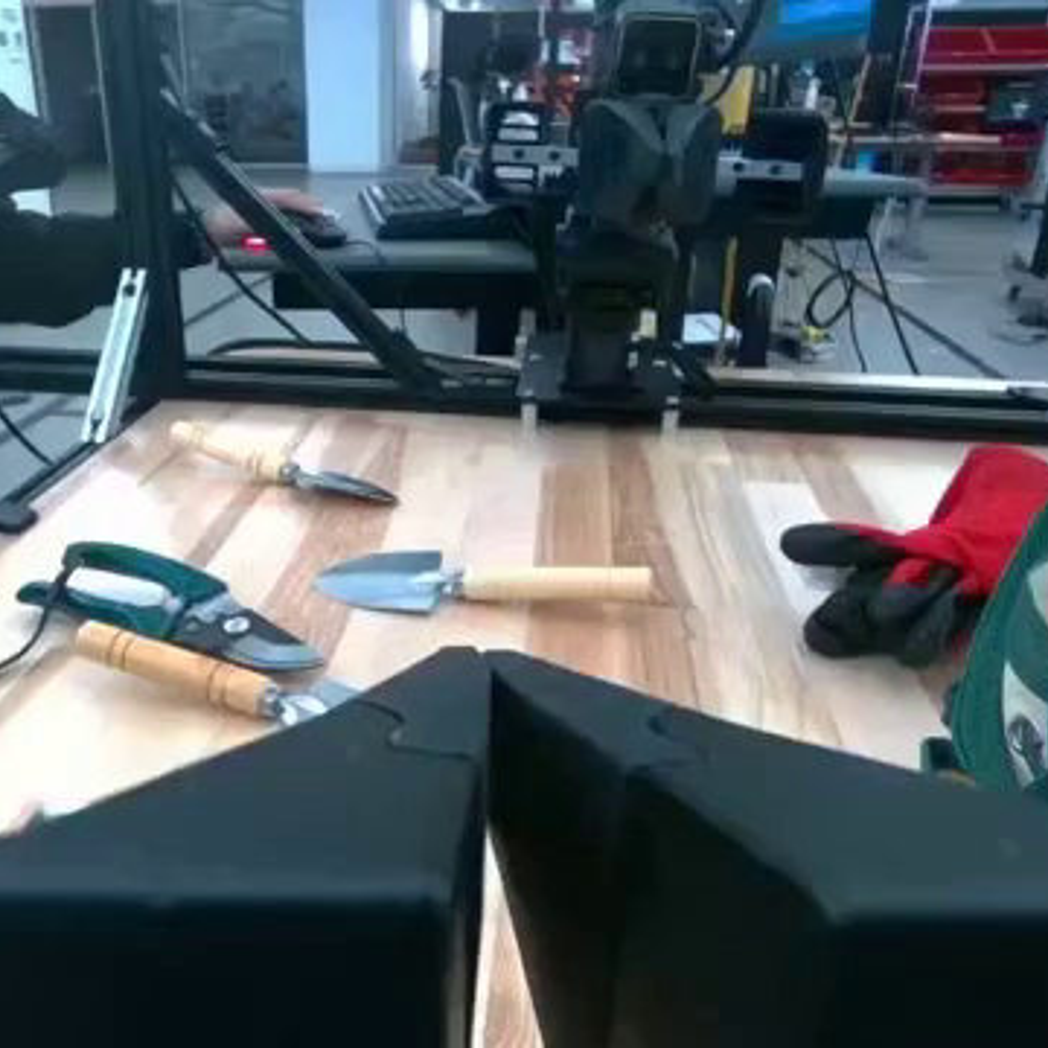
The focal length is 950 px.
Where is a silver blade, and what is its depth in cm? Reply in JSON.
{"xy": [382, 580], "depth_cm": 50.2}
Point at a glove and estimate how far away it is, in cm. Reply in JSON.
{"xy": [900, 609], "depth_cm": 41.1}
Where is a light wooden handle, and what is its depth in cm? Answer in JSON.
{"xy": [164, 665], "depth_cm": 40.4}
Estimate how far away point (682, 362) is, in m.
0.76
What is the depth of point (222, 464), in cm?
66.4
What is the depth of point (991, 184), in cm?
477.3
